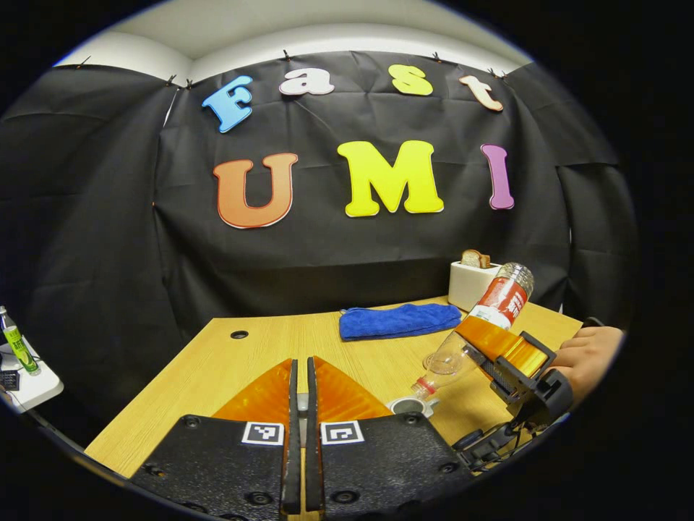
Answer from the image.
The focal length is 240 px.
Q1. If I drew a straight line from the spot at pixel x=235, y=174 to the spot at pixel x=450, y=181, how long would it be in centimetres?
A1. 75.6 cm.

Q2. How far apart are the spot at pixel x=455, y=199 and the spot at pixel x=196, y=318 in real space, point to point in centimetres?
A2. 105.4 cm.

Q3. Please verify whether the lens is less than 30 cm from the spot at pixel x=450, y=181. Answer yes or no.
A3. No.

